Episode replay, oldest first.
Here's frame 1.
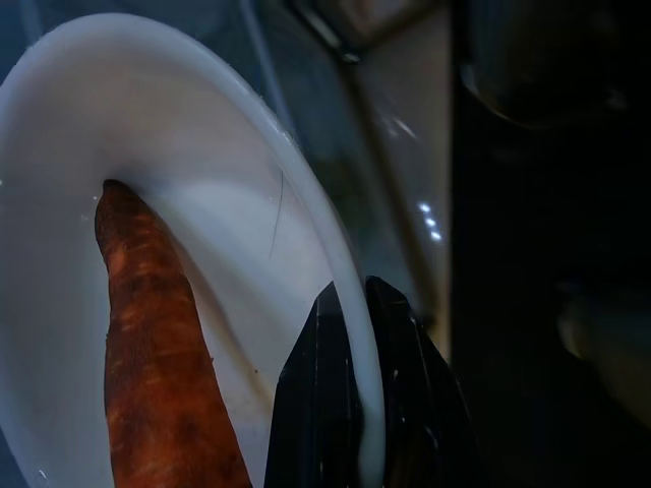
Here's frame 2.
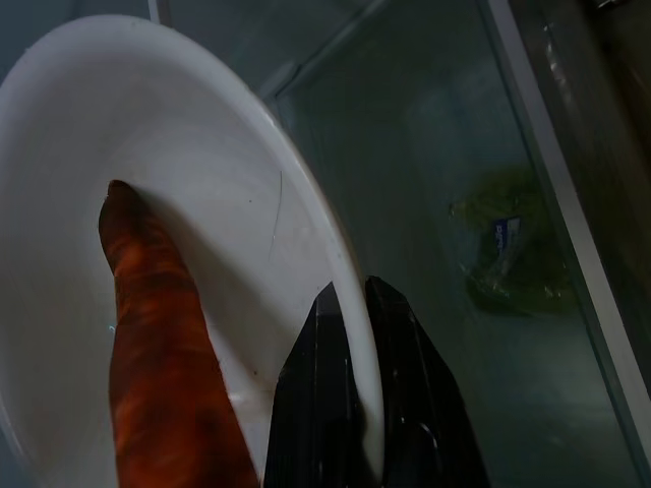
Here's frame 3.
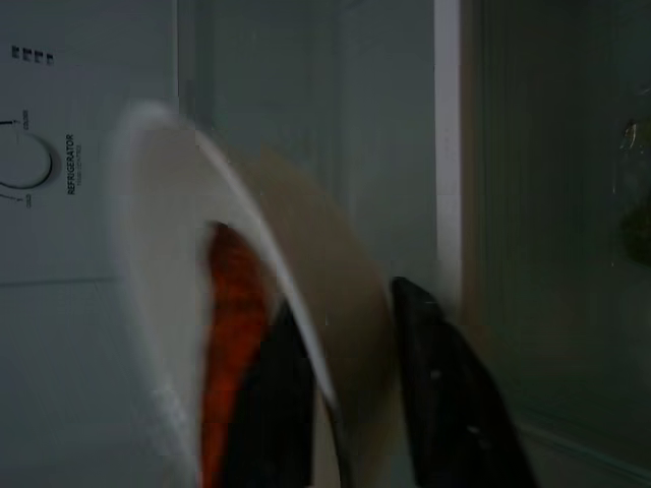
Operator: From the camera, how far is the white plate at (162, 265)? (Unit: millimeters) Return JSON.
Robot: {"answer_mm": 200}
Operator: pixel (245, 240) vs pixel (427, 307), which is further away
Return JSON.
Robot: {"answer": "pixel (245, 240)"}
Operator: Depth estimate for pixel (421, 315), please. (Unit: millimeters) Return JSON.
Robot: {"answer_mm": 79}
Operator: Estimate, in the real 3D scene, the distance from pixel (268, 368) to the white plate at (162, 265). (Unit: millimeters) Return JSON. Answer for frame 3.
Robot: {"answer_mm": 146}
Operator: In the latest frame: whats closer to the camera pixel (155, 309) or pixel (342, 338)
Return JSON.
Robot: {"answer": "pixel (342, 338)"}
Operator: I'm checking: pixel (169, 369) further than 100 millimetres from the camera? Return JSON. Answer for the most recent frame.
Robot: {"answer": true}
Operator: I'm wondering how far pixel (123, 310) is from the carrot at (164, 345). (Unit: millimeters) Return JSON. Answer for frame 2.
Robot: {"answer_mm": 19}
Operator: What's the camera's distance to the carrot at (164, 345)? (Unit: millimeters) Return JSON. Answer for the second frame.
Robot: {"answer_mm": 102}
